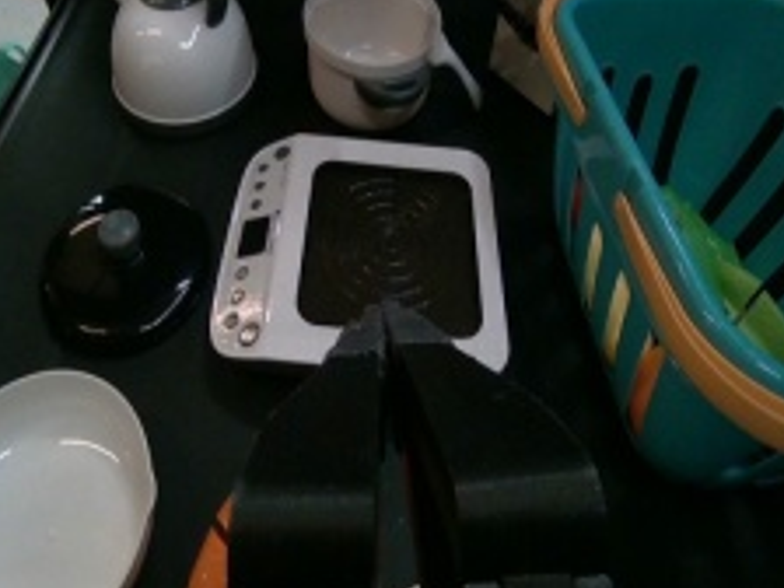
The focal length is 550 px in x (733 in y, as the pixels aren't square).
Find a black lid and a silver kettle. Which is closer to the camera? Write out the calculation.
Black lid: at (131, 264), depth ≈ 35.2 cm
Silver kettle: at (180, 47), depth ≈ 42.1 cm
Comparison: 35.2 < 42.1
Answer: black lid
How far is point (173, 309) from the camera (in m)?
0.348
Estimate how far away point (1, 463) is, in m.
0.291
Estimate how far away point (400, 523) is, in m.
0.301
